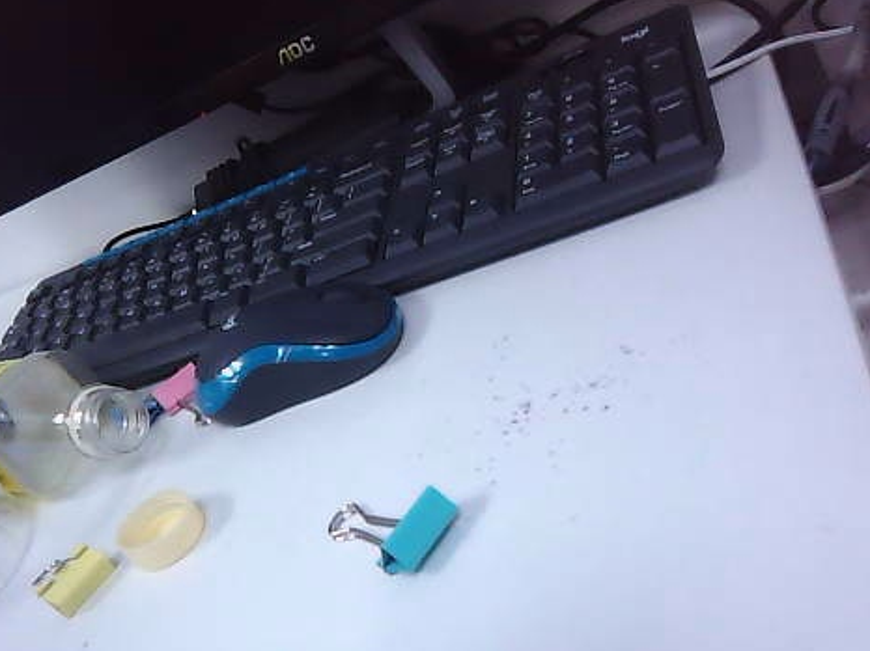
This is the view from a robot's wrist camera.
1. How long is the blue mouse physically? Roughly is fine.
9 centimetres
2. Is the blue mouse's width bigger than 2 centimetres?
yes
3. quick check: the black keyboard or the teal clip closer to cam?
the teal clip
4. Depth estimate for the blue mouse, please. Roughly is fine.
34 centimetres
